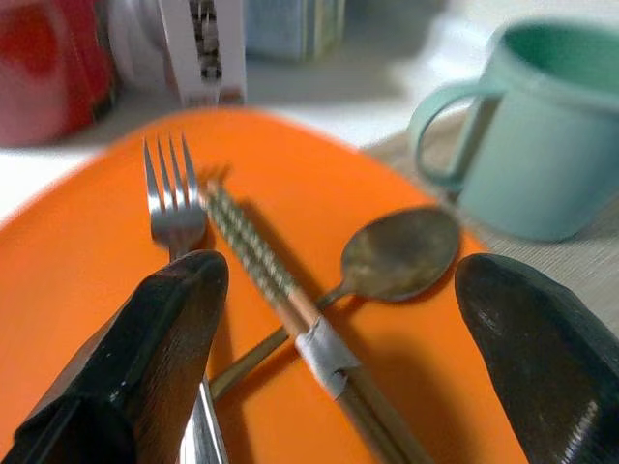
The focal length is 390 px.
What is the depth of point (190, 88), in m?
0.249
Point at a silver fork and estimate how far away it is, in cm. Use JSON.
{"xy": [177, 215], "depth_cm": 19.2}
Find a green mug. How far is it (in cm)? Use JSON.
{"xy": [532, 171], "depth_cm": 16.8}
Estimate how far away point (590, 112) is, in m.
0.145
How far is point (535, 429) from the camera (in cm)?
7.1
